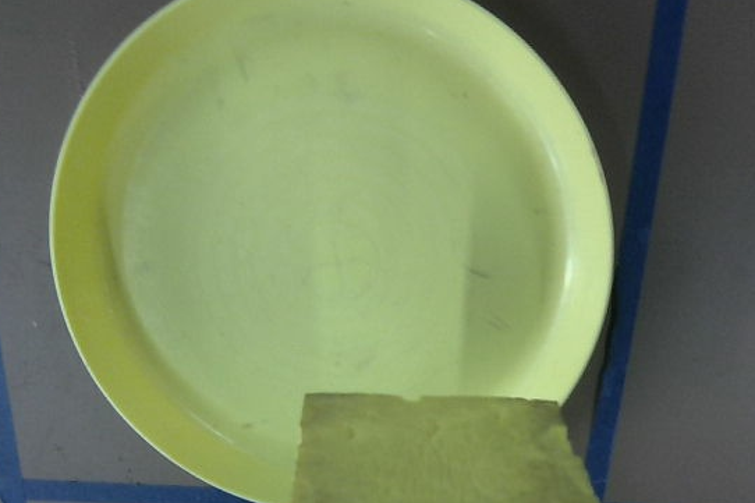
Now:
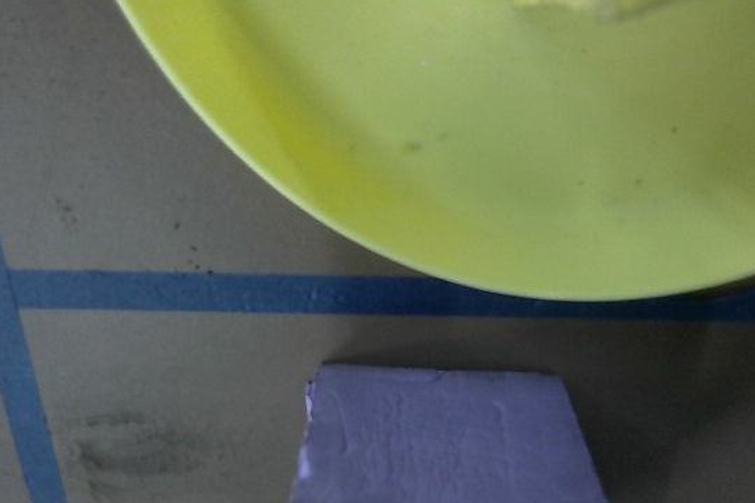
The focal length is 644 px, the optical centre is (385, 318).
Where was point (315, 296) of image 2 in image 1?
[198, 498]
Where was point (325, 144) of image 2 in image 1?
[198, 428]
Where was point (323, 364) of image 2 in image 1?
out of view
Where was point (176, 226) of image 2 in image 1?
[120, 459]
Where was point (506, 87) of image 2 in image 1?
[295, 399]
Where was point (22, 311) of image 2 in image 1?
[28, 502]
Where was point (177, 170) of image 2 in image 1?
[122, 431]
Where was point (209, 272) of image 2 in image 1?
[138, 483]
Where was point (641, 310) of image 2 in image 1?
out of view
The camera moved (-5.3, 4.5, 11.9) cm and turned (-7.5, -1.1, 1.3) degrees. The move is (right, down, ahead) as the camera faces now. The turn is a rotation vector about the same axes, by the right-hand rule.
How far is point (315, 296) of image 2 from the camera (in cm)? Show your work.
In image 1: (198, 498)
Lens distortion: small
Corrected for the turn = (198, 498) rotated by (7.5, 1.1, -1.3) degrees = (219, 413)
Parallax in y = 413 − 296 = 117 px
Pixels from centre = 413 − 318 = 95 px
Depth = (focal length × move down − pixels from centre × move ahead) / parallax = (644 × 4.5 − 95 × 11.9) / 117 = (2898 − 1130.5) / 117 = 1767.5 / 117 = 15.1 cm
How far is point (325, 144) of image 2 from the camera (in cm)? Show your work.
In image 1: (198, 428)
Lens distortion: small
Corrected for the turn = (198, 428) rotated by (7.5, 1.1, -1.3) degrees = (215, 346)
Parallax in y = 346 − 144 = 202 px
Pixels from centre = 346 − 318 = 28 px
Depth = (focal length × move down − pixels from centre × move ahead) / parallax = (644 × 4.5 − 28 × 11.9) / 202 = (2898 − 333.2) / 202 = 2564.8 / 202 = 12.7 cm
